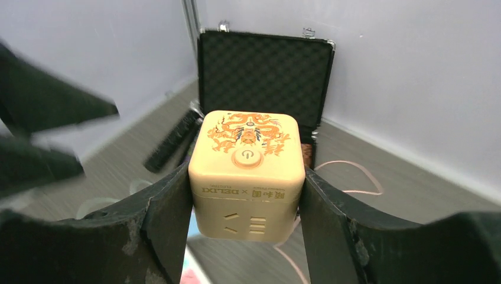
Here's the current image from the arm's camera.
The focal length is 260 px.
[request] Find the depth of the beige cube at pixel [247, 171]. Measure in mm.
[reply] 119
[request] I need the width of the beige cube at pixel [247, 171]. Measure in mm.
[reply] 55
